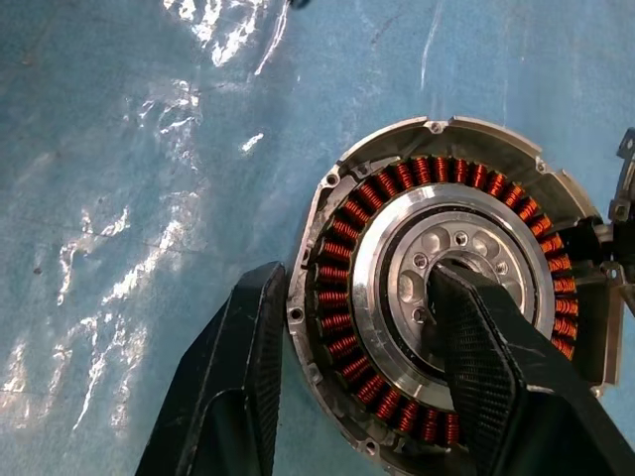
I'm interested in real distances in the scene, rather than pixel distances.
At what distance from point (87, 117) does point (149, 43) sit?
0.030m

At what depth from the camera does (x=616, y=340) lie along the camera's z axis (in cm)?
10.4

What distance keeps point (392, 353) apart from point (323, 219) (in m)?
0.039

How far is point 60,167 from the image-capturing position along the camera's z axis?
0.331 feet

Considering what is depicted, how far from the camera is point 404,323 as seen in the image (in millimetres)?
99

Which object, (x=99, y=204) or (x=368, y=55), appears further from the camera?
(x=368, y=55)

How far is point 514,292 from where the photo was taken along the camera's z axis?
0.346 feet

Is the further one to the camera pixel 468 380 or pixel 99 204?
pixel 99 204

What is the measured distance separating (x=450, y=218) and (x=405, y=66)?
7.3 centimetres

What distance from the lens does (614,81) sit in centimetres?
19.1

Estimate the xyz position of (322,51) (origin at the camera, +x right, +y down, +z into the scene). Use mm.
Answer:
(4, -66, 135)

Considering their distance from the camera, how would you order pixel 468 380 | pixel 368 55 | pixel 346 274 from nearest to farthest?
pixel 468 380 → pixel 346 274 → pixel 368 55

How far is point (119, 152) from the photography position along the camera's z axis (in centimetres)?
10.6

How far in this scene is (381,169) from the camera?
4.23 inches

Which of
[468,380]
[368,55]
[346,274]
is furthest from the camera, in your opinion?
[368,55]

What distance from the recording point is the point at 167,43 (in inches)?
4.59

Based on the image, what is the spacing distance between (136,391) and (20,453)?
0.026 metres

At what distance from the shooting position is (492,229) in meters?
0.107

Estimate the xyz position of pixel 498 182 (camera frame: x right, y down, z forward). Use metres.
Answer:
(0.053, -0.016, 0.110)

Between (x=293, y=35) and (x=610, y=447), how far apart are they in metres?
0.135

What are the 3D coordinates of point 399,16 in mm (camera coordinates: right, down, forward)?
(34, -88, 151)

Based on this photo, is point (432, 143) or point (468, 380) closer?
point (468, 380)

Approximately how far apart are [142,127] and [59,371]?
67 millimetres
